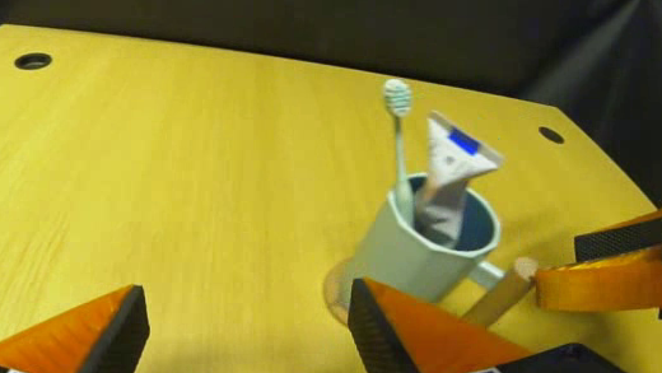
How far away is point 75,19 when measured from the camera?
18.34 inches

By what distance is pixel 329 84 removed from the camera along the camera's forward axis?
0.556 m

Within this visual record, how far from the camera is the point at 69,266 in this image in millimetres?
220

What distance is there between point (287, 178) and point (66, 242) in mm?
195

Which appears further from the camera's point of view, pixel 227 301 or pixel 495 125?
pixel 495 125

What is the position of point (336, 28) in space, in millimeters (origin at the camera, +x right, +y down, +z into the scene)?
(16, -278, 595)

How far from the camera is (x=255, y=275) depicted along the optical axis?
0.268m

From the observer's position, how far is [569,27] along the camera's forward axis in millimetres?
692

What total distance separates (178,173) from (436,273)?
22.7 cm

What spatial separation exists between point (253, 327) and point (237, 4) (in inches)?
19.77

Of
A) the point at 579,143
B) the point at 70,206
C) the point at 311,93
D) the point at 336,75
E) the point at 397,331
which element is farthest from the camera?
the point at 579,143

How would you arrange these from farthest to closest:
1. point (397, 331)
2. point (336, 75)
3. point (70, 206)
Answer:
point (336, 75)
point (70, 206)
point (397, 331)

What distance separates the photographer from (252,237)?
11.62 inches

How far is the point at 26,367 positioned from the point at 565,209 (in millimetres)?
534

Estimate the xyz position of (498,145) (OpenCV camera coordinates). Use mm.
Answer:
(239, -56, 544)

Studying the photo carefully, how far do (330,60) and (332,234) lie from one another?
418 mm

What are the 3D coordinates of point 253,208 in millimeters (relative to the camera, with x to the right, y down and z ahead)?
(-60, 20, 319)

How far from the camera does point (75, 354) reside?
0.089 metres

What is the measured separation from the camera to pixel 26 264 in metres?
0.206

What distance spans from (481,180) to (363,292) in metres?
0.347

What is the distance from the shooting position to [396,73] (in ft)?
2.232

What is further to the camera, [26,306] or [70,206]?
[70,206]

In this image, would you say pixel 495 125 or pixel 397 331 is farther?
pixel 495 125
